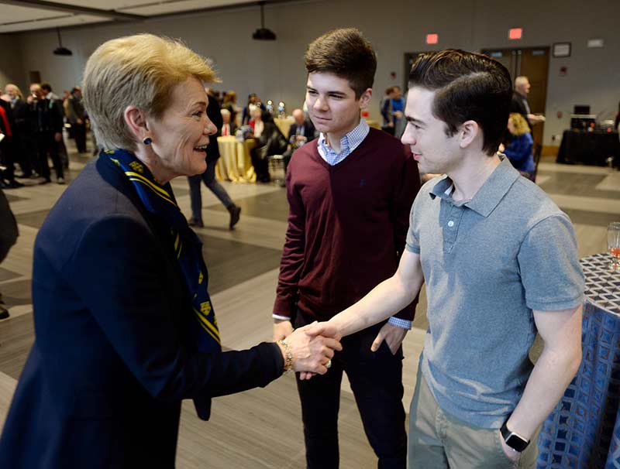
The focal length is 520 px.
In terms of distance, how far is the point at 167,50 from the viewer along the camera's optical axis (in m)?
1.08

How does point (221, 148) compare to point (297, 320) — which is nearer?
point (297, 320)

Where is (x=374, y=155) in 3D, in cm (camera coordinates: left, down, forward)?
(-20, -24, 156)

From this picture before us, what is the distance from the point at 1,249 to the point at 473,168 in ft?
11.2

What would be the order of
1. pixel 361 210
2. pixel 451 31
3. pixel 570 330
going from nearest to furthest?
pixel 570 330 → pixel 361 210 → pixel 451 31

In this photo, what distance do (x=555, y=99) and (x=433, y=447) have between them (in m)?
12.5

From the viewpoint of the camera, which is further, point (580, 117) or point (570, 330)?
point (580, 117)

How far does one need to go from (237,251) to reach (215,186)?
1.12 metres

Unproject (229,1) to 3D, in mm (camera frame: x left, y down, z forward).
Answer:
(2312, -6648, 14773)

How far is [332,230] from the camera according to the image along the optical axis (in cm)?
159

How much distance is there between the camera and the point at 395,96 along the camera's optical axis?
38.4ft

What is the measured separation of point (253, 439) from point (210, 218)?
4.54 m

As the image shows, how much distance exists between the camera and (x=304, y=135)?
30.6 ft

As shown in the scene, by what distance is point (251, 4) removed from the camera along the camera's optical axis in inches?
611

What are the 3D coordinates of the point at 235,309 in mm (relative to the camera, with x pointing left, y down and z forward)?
(543, 554, 3795)

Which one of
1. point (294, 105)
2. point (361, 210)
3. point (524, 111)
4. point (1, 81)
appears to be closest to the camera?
point (361, 210)

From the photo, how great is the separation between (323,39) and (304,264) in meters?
0.69

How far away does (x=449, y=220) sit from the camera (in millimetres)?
1155

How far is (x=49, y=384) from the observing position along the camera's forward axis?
3.38 ft

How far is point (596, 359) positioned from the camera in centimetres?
173

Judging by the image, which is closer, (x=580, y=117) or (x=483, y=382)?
(x=483, y=382)

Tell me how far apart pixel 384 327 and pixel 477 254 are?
0.54 metres

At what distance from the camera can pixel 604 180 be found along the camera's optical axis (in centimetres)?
870
